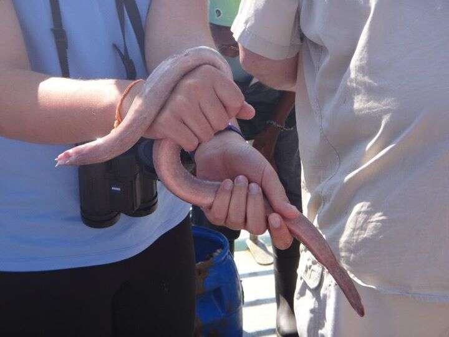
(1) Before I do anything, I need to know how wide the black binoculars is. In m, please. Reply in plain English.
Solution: To fit around the black binoculars, the fingers should spread 0.13 metres.
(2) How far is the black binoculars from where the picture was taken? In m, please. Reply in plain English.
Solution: Looking through the camera, the black binoculars is about 1.38 metres away.
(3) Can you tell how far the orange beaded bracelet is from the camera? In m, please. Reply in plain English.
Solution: The orange beaded bracelet lies at roughly 1.17 metres from the camera.
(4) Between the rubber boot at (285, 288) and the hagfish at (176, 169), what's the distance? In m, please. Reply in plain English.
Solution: The distance from the rubber boot at (285, 288) to the hagfish at (176, 169) is 1.25 metres.
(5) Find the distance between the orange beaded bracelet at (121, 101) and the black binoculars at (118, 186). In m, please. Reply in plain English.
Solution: The Euclidean distance from the orange beaded bracelet at (121, 101) to the black binoculars at (118, 186) measures 0.24 metres.
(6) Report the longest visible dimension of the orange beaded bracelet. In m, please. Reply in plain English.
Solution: Judging from the image, the orange beaded bracelet is about 0.06 metres long.
